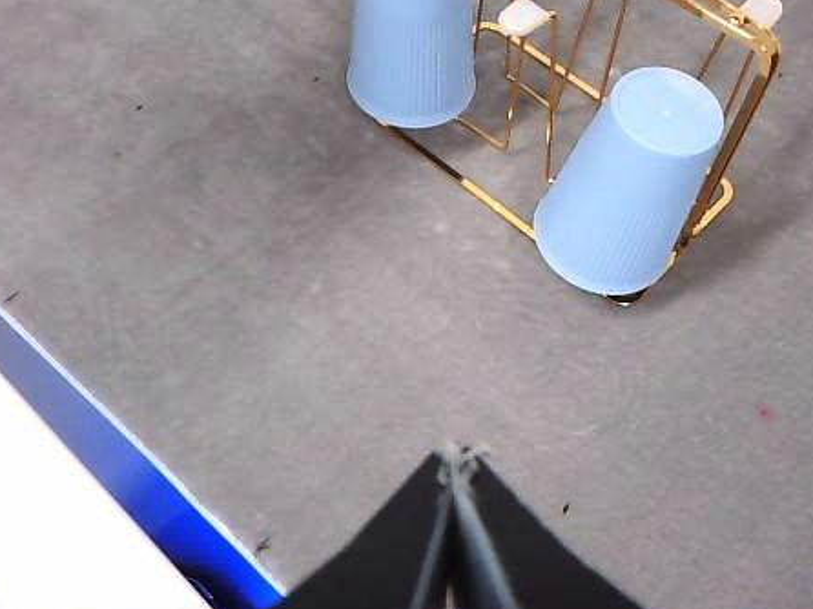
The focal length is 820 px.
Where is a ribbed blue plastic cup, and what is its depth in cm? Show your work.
Pixel: (412, 51)
Endpoints: (354, 13), (471, 13)
Apparent size = 471 - 354 = 117 px
Actual size ≈ 6.5 cm
Depth = focal length × actual size / apparent size = 820 × 6.5 / 117 = 45.6 cm
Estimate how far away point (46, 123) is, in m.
0.546
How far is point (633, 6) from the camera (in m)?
0.631
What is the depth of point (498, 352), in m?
0.487
